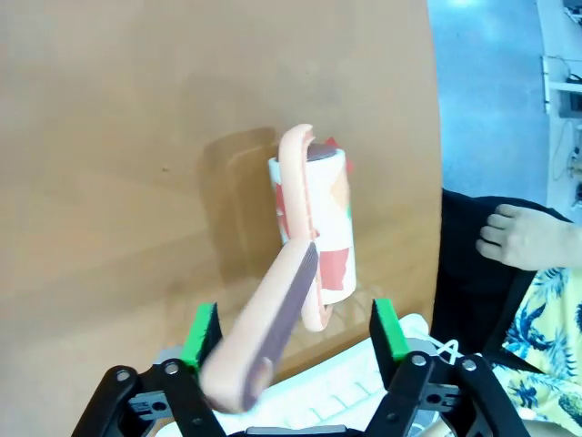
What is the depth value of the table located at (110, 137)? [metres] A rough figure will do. approximately 0.17 meters
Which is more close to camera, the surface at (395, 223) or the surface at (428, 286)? the surface at (395, 223)
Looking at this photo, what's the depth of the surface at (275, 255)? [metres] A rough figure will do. approximately 0.24 meters
